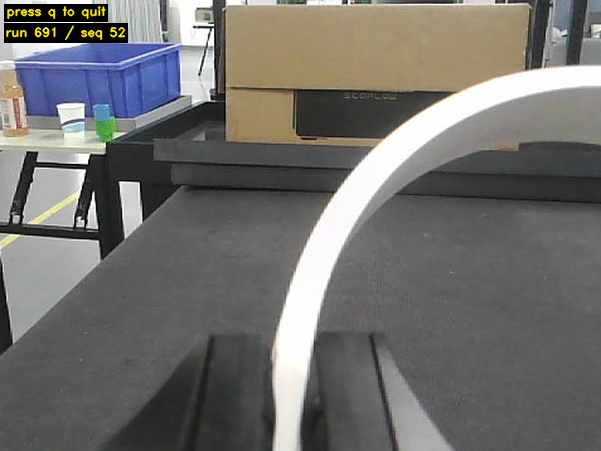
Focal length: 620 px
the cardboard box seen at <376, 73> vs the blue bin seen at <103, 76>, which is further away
blue bin

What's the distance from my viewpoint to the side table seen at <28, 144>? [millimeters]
1440

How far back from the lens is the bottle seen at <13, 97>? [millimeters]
1449

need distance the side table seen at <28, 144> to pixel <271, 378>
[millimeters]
1505

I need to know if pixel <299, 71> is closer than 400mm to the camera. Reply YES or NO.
NO

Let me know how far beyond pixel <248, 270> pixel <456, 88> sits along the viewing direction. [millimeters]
216

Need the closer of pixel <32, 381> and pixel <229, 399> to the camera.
pixel <229, 399>

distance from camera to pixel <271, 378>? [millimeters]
93

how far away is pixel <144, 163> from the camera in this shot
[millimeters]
1394

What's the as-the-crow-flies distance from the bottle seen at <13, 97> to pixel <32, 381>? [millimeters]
1125

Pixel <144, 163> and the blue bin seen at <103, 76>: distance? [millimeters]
294

